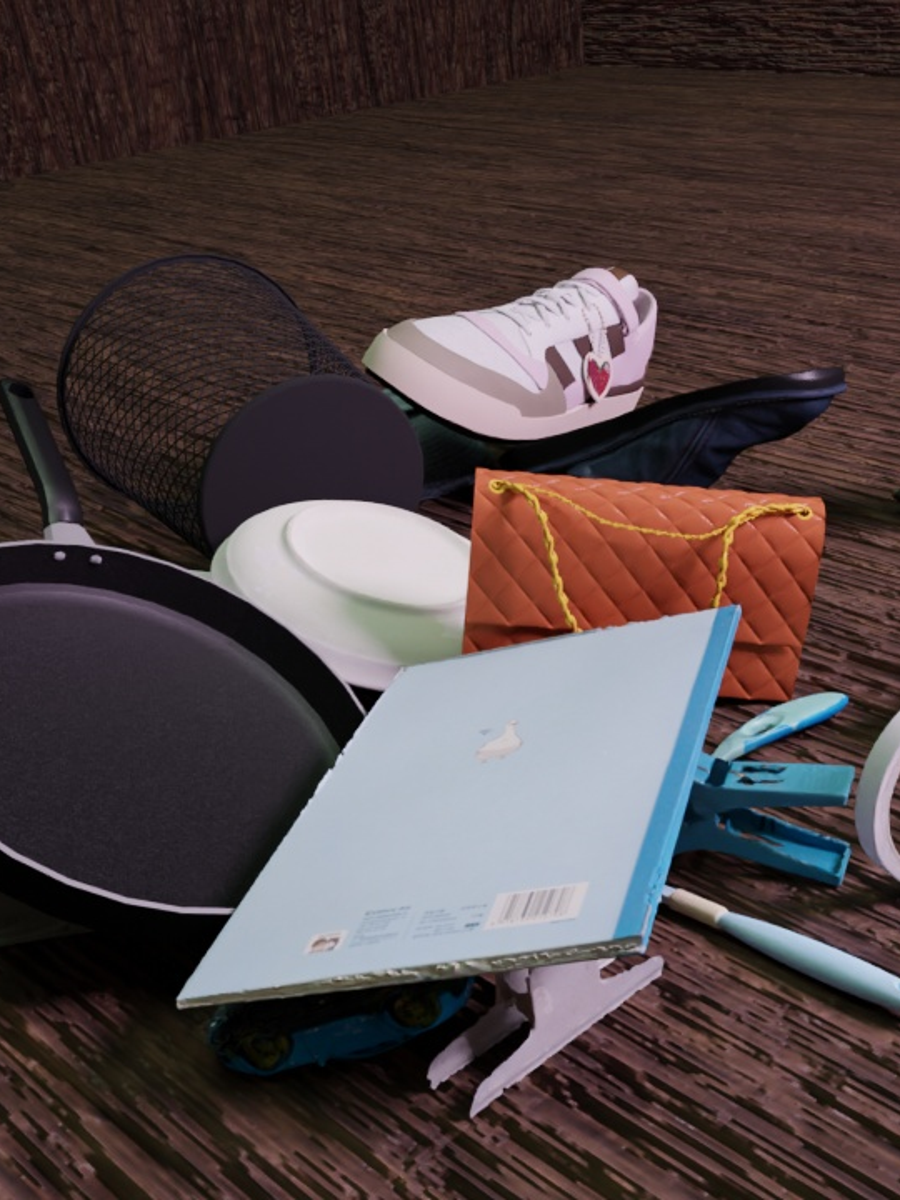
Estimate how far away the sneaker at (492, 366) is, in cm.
108.7
